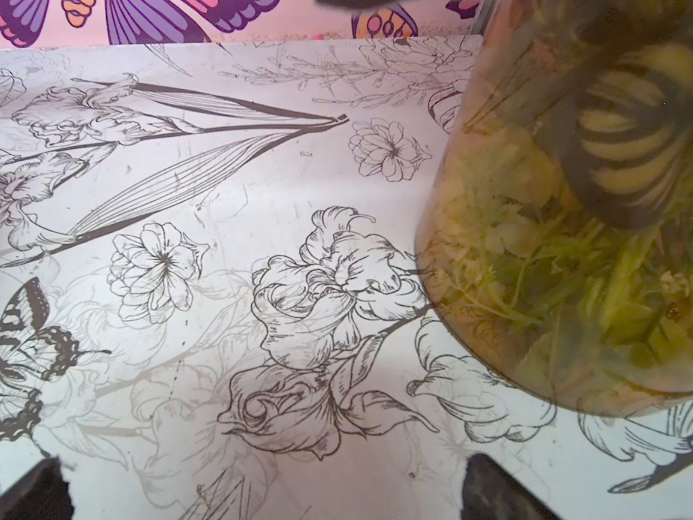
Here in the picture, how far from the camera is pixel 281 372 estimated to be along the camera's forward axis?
0.19 meters

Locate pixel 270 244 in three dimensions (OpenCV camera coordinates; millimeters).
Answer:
(-46, -9, 233)

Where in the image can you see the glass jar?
(568, 272)

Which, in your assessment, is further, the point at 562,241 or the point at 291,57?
the point at 291,57

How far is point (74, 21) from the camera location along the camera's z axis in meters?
0.34

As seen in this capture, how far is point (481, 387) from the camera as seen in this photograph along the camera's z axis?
0.21m

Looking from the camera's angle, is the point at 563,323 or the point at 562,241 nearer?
the point at 562,241

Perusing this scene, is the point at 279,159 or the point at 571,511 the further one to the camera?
the point at 279,159

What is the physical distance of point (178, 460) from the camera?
6.25 inches

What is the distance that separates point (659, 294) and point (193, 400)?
7.02 inches

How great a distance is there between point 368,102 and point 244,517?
0.931 feet

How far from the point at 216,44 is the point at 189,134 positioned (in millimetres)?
130

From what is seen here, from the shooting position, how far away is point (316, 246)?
0.24 m

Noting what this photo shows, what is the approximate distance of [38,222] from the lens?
0.687 feet

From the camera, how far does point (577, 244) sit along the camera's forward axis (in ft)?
0.53

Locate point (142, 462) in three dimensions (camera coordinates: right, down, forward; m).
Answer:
(-0.084, 0.078, 0.155)

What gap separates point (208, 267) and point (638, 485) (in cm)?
20.9

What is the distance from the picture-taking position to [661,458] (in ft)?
0.67
